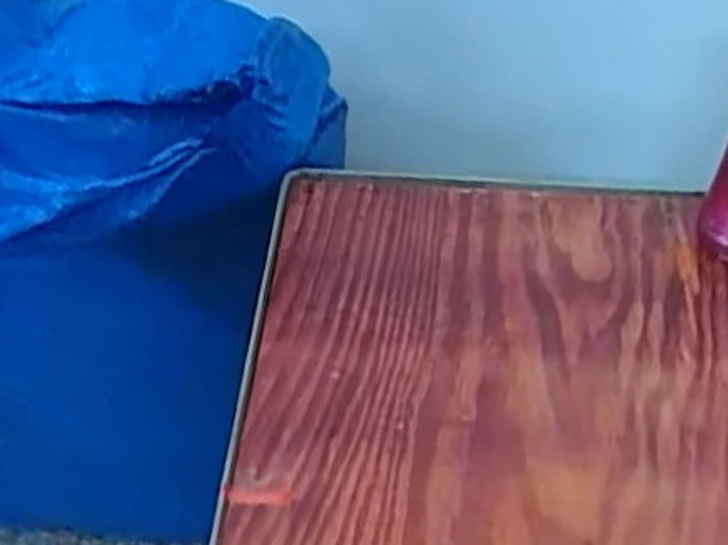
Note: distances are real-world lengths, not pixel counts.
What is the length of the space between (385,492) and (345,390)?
86 mm

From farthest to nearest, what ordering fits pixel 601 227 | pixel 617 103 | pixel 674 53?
1. pixel 617 103
2. pixel 674 53
3. pixel 601 227

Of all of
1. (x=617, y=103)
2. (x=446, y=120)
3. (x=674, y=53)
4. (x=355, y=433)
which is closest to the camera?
(x=355, y=433)

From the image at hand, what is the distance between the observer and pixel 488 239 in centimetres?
73.5

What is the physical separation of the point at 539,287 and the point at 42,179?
0.407 metres

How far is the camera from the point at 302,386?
0.599 metres

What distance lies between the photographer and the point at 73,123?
0.766 m

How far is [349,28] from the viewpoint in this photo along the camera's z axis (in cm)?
114.5

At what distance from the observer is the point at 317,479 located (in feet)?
1.764

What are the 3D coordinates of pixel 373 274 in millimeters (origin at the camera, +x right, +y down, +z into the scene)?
(7, 2, 690)

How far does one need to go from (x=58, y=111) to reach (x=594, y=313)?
0.444 meters

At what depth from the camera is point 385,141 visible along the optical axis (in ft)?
4.067

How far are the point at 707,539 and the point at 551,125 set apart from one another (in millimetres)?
585

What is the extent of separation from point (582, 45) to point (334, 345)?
39.2cm

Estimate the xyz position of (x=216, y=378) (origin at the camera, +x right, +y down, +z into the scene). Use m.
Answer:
(-0.136, 0.099, 0.879)

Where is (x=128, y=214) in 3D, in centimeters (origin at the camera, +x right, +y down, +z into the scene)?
(-18.7, -4.6, 76.7)

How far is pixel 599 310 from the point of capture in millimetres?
656

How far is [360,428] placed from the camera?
0.566m

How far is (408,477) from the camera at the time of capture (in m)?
0.536

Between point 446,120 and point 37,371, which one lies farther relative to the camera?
point 446,120

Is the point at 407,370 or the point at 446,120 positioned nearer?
the point at 407,370

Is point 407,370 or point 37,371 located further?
point 37,371

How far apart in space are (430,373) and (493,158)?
21.93 inches
